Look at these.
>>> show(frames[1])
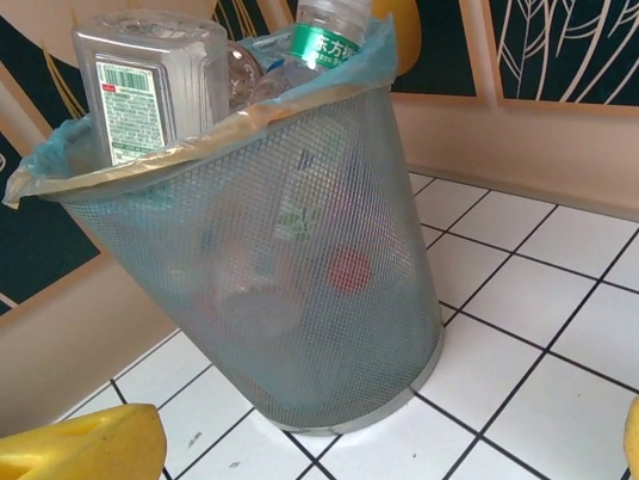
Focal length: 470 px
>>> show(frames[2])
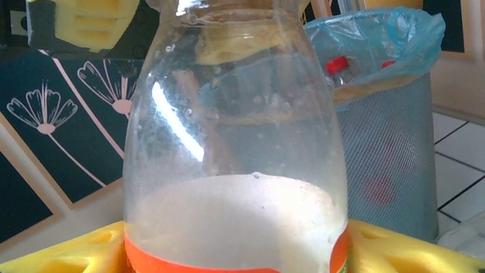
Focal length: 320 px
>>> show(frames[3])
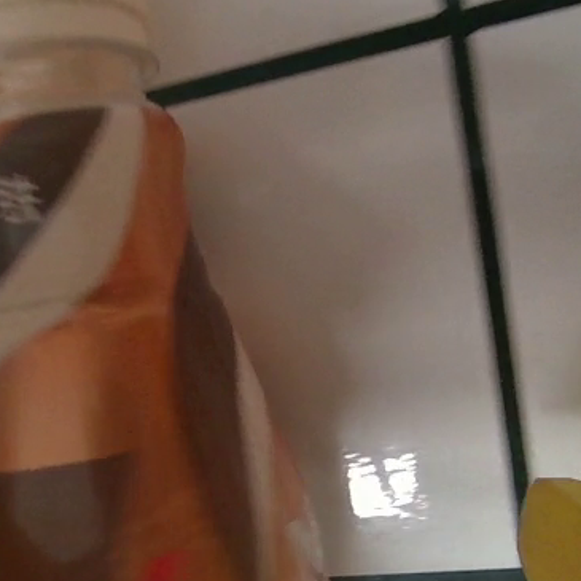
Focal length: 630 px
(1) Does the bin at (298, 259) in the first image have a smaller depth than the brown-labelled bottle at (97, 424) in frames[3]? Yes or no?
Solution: no
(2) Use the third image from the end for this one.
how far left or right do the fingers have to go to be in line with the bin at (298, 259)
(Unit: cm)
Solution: 5.4 cm to the left
